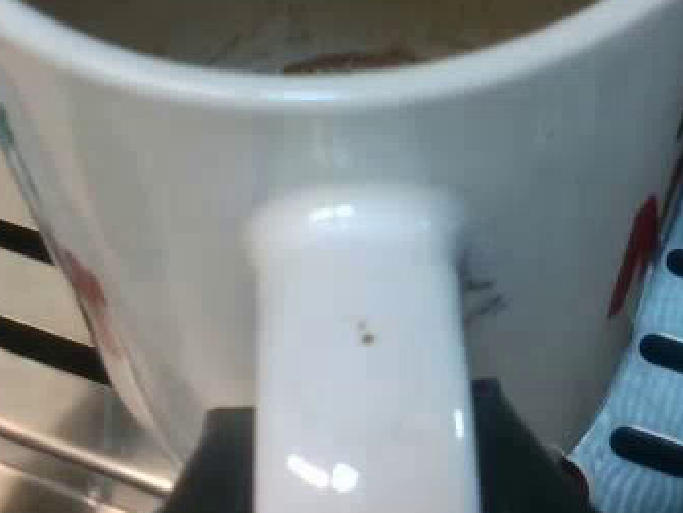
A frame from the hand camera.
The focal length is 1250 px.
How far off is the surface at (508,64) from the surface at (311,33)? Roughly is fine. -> 9 cm
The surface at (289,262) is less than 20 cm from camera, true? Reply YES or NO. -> YES
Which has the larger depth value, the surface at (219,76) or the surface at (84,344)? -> The surface at (84,344)
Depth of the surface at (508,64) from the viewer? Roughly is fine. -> 9 cm
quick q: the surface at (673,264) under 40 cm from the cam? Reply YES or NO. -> YES
